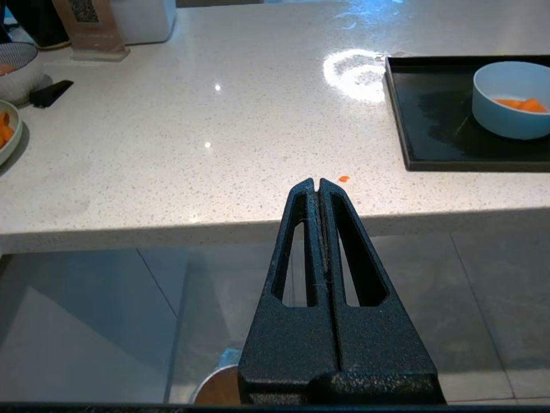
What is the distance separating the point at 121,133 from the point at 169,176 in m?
0.125

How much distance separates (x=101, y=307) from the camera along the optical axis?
2.214 ft

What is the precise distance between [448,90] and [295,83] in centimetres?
22.8

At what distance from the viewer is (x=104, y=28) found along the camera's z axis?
0.649 m

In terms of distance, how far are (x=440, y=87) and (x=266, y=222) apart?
0.354 metres

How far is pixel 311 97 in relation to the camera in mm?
556

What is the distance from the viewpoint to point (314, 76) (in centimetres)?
59.6

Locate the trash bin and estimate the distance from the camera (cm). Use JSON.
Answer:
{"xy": [218, 388], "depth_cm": 83.7}

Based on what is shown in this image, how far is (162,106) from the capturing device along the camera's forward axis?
1.836 feet

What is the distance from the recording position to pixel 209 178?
451mm

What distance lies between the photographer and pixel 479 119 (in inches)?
18.34

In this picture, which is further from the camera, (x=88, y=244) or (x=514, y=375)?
(x=514, y=375)

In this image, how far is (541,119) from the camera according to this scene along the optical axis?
41.4 cm

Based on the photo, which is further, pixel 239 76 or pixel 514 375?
pixel 514 375

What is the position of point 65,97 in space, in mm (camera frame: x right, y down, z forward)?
(-329, -172, 595)

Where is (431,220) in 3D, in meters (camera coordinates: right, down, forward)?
(0.171, 0.015, 0.401)

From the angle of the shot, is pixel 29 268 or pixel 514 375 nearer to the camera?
pixel 29 268

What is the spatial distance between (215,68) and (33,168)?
31.2cm
